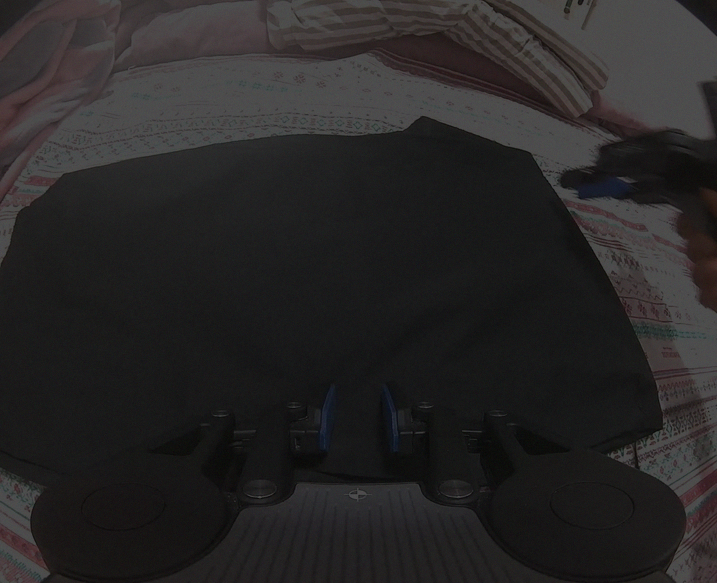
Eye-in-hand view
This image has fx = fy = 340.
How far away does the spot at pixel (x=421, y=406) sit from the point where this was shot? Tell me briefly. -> It's about 108 mm away.
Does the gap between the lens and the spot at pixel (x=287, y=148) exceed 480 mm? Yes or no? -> No
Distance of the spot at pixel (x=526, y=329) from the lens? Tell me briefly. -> Estimated at 181 mm.
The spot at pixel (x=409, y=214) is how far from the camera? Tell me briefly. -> Depth: 215 mm.
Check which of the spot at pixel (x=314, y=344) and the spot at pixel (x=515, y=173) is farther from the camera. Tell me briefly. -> Probably the spot at pixel (x=515, y=173).
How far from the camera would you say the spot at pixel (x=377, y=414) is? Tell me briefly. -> About 141 mm from the camera.
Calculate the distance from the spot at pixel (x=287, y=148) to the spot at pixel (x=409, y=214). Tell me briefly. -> Best guess: 107 mm.
